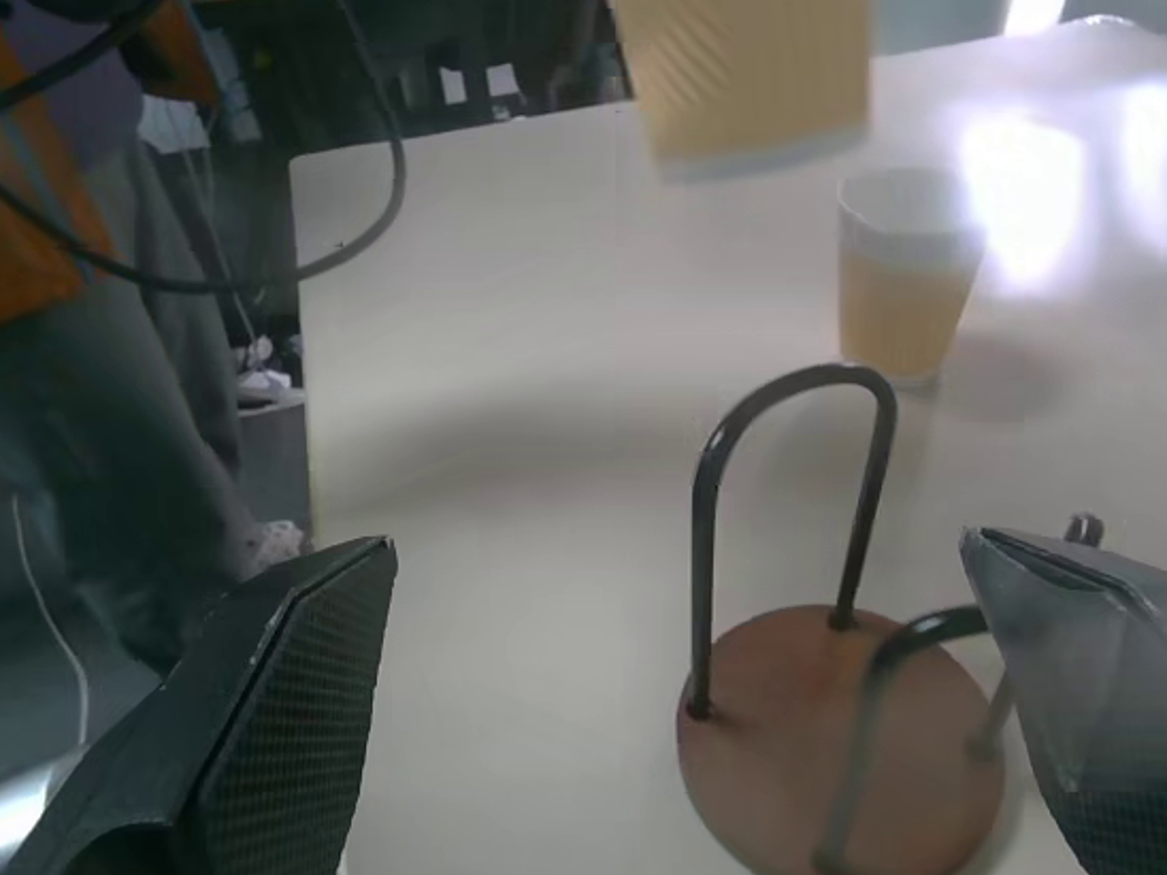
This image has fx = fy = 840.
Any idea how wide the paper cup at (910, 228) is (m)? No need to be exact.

Somewhere near 0.06 meters.

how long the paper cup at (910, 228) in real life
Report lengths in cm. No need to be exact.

Best guess, 10 centimeters.

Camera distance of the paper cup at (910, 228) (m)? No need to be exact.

The depth is 0.39 meters.

